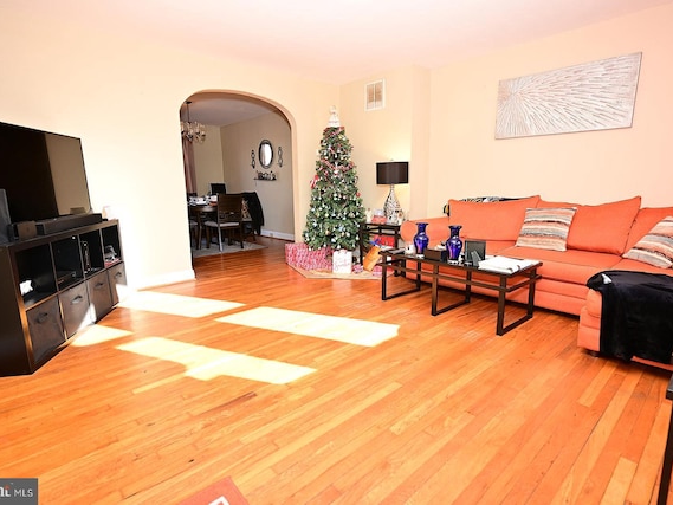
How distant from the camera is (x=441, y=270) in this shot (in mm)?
3574

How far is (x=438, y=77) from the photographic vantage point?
4.64 meters

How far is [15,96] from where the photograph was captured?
3055 mm

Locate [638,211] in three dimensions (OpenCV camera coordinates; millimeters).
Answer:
(2578, -353, 3148)

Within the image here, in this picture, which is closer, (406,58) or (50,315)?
(50,315)

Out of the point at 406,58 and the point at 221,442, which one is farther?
the point at 406,58

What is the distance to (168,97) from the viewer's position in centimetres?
393

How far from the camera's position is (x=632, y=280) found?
7.31 ft

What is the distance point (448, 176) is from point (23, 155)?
423 cm

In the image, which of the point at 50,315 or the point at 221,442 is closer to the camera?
the point at 221,442

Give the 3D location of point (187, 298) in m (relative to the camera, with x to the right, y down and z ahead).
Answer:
(-1.47, 0.46, 3.61)

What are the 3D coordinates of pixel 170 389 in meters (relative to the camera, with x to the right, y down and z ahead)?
(-0.91, 0.76, 2.02)

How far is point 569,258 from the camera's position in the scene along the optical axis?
9.89 feet

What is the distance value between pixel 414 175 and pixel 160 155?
300 centimetres

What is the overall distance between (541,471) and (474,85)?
13.5 feet

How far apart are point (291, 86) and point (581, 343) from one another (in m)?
4.37

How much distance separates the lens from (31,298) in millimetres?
2402

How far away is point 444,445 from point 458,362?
0.78 metres

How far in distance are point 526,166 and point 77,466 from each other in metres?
4.41

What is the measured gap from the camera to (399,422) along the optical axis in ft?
5.63

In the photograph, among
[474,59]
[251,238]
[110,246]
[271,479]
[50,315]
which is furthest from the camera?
[251,238]

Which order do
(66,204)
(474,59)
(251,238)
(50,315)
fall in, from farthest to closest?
(251,238), (474,59), (66,204), (50,315)

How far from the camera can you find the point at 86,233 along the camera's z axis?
3.16 meters
